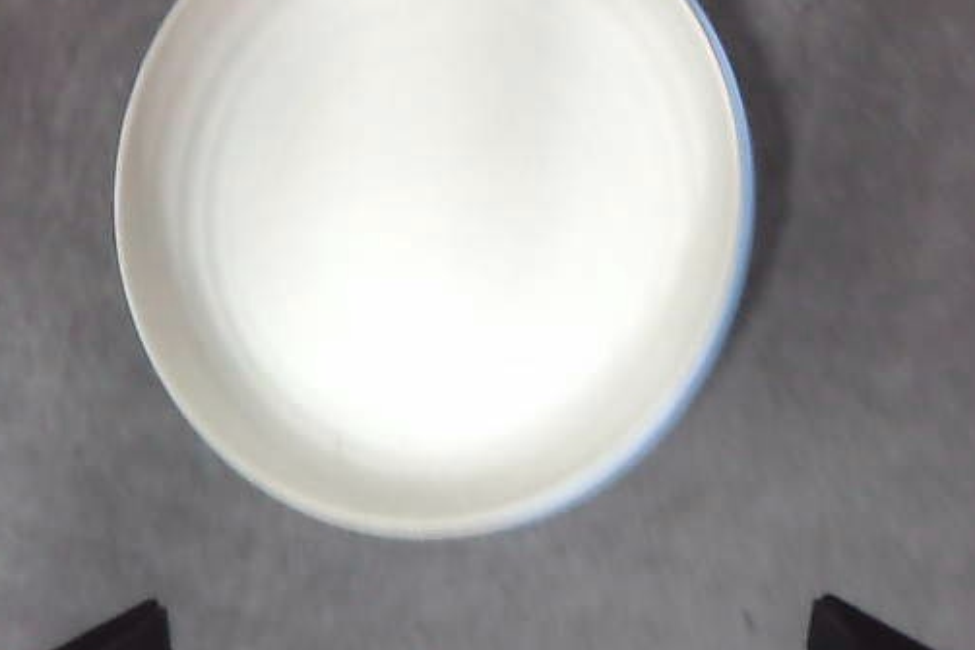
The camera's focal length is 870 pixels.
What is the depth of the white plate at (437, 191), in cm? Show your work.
Actual size ~ 22.0 cm
Edges: (119, 245), (747, 245)
Size in the image = 747 - 119 = 628 px
Depth = focal length * actual size / size in the image = 870 * 22.0 / 628 = 30.5 cm
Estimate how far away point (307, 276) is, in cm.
31.3
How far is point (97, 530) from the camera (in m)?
0.359
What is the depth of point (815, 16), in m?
0.271
